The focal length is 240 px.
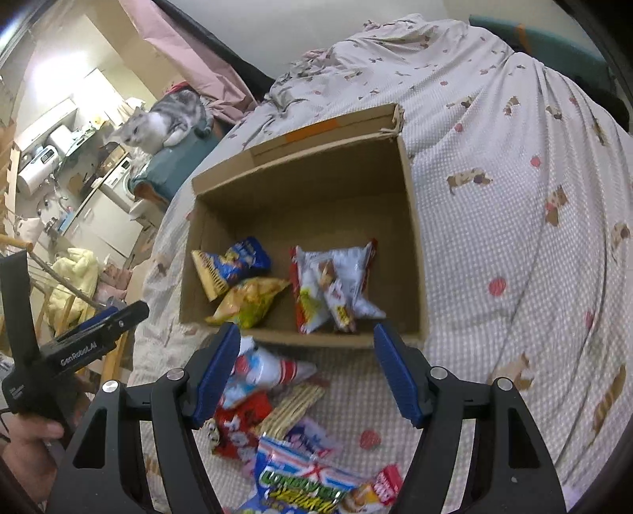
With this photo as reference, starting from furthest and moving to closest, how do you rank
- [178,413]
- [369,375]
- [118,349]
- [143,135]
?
[118,349] → [143,135] → [369,375] → [178,413]

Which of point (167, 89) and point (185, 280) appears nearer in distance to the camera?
point (185, 280)

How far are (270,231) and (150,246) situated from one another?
224.3 cm

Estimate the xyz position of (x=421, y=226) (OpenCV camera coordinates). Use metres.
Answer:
(0.151, -0.048, 0.291)

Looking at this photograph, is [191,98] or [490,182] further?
[191,98]

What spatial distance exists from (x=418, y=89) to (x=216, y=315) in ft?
2.176

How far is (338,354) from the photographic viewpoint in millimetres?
249

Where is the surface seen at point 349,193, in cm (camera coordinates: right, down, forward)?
(5.5, -8.9, 30.1)

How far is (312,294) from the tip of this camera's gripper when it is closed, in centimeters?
11.8

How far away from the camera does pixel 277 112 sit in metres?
0.890

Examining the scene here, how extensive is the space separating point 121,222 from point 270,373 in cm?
280.4

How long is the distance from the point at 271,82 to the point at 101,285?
211.0 centimetres

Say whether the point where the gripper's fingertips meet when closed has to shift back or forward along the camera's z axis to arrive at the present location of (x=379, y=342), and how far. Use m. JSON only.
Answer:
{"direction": "back", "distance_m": 0.028}

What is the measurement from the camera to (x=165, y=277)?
0.484 meters

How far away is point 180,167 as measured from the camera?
57.8cm

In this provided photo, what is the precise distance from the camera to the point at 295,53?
96.6 centimetres

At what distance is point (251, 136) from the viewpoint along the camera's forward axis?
702 millimetres

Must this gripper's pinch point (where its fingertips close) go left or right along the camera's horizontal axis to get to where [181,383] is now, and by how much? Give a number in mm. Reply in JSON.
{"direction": "left", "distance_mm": 44}

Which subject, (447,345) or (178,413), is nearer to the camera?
(178,413)

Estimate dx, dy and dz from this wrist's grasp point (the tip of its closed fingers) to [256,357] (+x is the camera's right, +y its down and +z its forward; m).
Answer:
(-0.048, 0.052, 0.083)

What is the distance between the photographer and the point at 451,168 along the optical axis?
30.5 cm

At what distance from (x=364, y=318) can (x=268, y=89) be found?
1287 millimetres

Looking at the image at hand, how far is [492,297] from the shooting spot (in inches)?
7.82

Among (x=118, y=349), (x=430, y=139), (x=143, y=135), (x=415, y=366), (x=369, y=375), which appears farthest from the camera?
(x=118, y=349)

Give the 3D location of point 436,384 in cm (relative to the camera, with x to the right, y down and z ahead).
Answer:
(4.4, 4.1, 6.6)

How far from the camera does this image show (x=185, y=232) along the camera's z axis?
1.682 ft

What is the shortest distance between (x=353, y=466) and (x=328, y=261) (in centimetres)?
21.0
